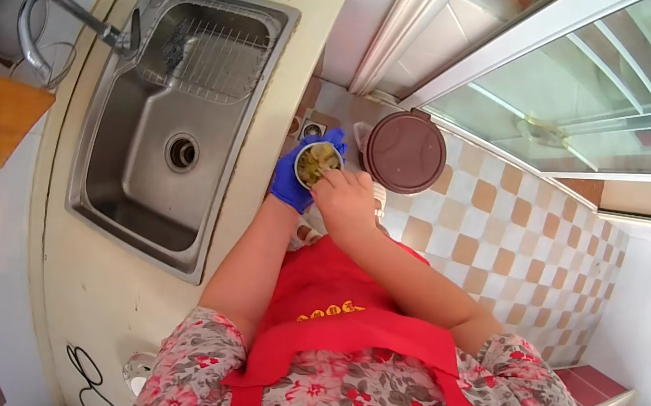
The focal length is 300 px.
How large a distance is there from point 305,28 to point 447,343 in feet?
1.949

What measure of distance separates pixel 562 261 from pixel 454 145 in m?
1.125

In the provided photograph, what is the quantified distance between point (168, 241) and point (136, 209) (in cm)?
17.0

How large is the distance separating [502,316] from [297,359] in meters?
1.650

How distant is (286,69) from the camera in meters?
0.541

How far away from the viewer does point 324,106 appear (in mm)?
1311

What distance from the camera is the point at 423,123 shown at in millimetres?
994

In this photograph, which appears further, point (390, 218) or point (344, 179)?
point (390, 218)

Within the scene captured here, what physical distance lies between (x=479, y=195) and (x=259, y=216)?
1.267 meters

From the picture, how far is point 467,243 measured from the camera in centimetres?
138.1

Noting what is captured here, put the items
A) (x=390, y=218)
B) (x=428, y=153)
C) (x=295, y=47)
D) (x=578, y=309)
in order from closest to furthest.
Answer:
(x=295, y=47) → (x=428, y=153) → (x=390, y=218) → (x=578, y=309)

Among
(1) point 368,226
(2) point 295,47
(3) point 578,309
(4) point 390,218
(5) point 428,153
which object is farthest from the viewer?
(3) point 578,309

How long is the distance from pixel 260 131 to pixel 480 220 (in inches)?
49.12

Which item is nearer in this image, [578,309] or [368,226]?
[368,226]

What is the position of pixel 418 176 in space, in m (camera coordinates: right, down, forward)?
(0.334, -0.094, 1.027)

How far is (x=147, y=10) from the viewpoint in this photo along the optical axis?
512mm

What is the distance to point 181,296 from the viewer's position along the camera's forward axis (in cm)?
56.1

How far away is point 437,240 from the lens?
137.2 centimetres

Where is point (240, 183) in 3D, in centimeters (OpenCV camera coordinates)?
(-16.6, -3.6, 56.0)

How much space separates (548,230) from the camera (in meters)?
1.422

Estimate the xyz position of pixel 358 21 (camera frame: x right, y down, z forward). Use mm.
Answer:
(82, -489, 687)

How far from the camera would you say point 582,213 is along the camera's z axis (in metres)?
1.429
